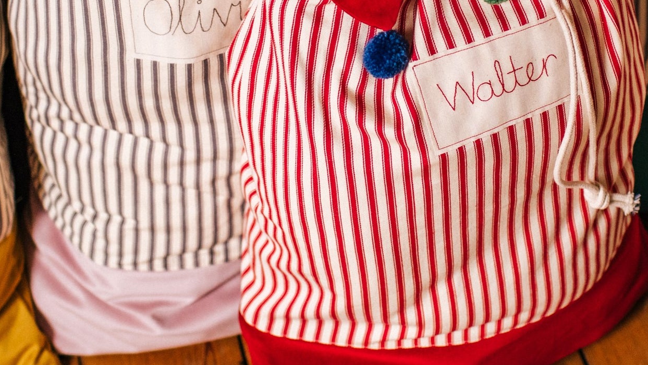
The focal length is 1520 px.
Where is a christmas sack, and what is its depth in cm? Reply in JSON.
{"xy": [436, 126], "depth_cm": 141.1}
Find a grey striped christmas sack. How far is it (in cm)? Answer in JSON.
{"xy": [143, 41], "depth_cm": 152.6}
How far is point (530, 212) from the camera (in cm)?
149.8
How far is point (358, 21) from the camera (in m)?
1.415
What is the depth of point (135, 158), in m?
1.611
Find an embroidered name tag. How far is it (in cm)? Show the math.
Position in the image: (490, 84)
Edge pixels: (422, 114), (565, 49)
Span in pixels = √((565 - 422)² + (114 - 49)²) = 157 px
Real span ≈ 14.7 cm
Depth = focal length × real span / span in pixels = 1520 × 14.7 / 157 = 142.3 cm
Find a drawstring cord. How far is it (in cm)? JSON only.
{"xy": [577, 85], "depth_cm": 142.9}
